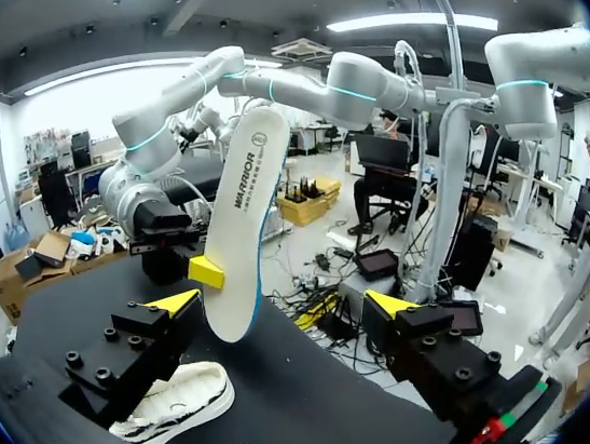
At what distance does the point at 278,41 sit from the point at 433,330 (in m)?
6.133

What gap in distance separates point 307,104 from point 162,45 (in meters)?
4.467

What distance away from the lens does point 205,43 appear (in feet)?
10.735

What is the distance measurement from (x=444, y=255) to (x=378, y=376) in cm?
63.1

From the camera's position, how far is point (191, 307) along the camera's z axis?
0.301ft

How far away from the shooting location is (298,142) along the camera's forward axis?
6258 millimetres

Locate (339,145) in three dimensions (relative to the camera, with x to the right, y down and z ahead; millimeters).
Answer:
(1419, -2416, 6860)

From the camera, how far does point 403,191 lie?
5.719 feet

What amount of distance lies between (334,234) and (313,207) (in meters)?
0.399

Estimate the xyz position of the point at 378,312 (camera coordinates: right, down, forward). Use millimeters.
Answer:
(37, 40, 90)

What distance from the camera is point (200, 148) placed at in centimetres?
404.4

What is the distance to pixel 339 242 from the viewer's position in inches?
82.82

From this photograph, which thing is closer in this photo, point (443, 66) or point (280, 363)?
point (280, 363)

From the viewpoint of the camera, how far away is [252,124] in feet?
0.635

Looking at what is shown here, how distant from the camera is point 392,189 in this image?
175.8 cm

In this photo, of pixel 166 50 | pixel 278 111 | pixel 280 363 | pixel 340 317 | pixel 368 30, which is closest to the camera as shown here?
pixel 278 111

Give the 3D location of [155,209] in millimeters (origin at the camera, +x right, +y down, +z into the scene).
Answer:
(-193, -17, 276)

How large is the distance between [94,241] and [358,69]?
58.87 inches

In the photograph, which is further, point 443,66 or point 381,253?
point 443,66

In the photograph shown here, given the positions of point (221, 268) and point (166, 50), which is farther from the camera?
point (166, 50)

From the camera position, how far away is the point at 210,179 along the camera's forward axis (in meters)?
1.286

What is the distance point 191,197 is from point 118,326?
4.343ft

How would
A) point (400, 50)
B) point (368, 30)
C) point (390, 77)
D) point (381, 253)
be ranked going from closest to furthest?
point (390, 77), point (400, 50), point (381, 253), point (368, 30)
